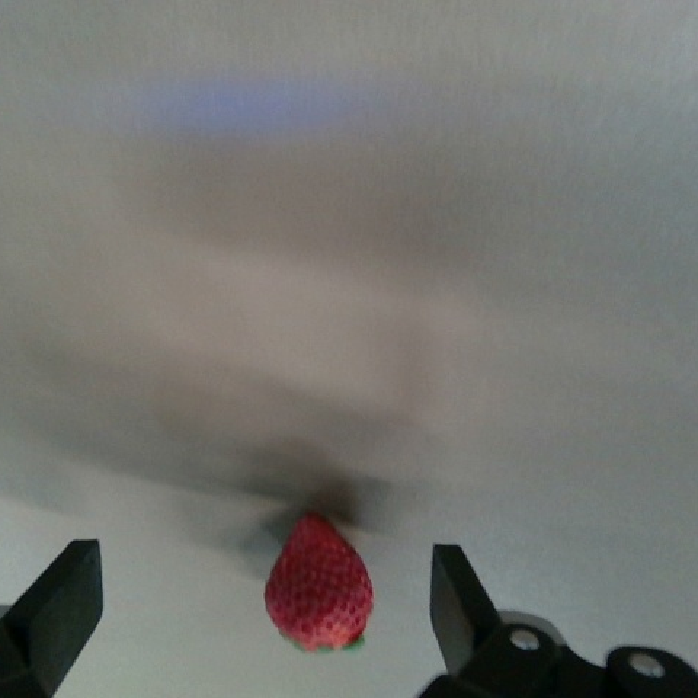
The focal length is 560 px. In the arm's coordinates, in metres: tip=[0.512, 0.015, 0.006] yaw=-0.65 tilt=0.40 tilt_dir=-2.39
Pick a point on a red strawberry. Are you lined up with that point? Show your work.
Red strawberry: at (320, 589)
Going straight down, the gripper lands at: (271, 556)
Offset right in the image ≈ 0.015 m
Offset up in the image ≈ -0.003 m
Image right, in the arm's axes = (cos(yaw), sin(yaw)) = (cos(-0.65), sin(-0.65)) = (0.796, -0.605)
Image up, in the arm's axes = (-sin(yaw), cos(yaw)) = (0.605, 0.796)
Move = offset right × image right + offset up × image up = 0.015 × (0.796, -0.605) + (-0.003) × (0.605, 0.796) = (0.010, -0.011) m
Target = tip + move = (0.512, 0.015) + (0.010, -0.011) = (0.522, 0.004) m
Distance to move = √(0.010² + (-0.011)²) = 0.015 m
Lined up (within 0.02 m)? 0.015 < 0.02, so yes
